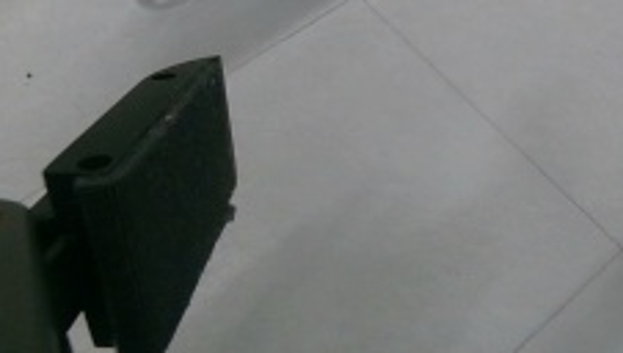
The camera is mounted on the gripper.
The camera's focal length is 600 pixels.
Input: Is the distance from the camera to the spot at (549, 1) smaller than the distance from the camera to the spot at (497, 282)?
(A) Yes
(B) No
Output: (B)
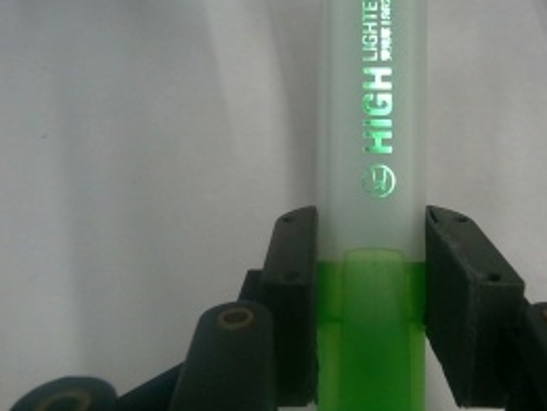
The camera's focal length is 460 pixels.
Input: Is the distance from the camera to the spot at (346, 22) smaller than the distance from the camera to the spot at (183, 187)?
(A) No
(B) Yes
Output: (B)
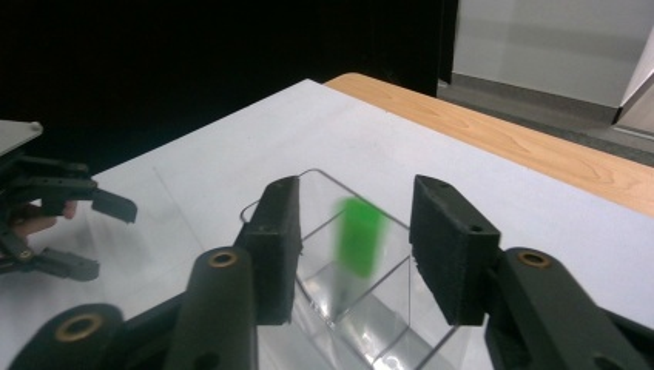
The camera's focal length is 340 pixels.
Input: Is the distance from the camera to the spot at (623, 295) smaller than the distance from the camera to the spot at (258, 87)?
(A) Yes
(B) No
Output: (A)
